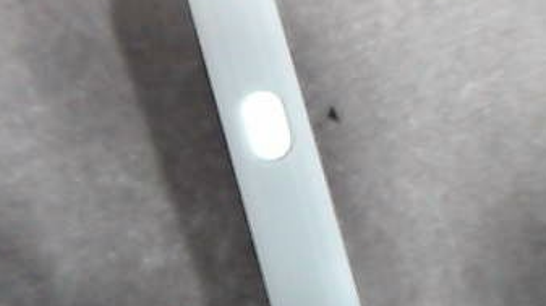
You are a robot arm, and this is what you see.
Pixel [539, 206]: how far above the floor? about 0.0 in
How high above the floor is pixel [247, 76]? about 1.7 in
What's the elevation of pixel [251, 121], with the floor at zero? about 1.7 in
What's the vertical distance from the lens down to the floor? about 6.7 in
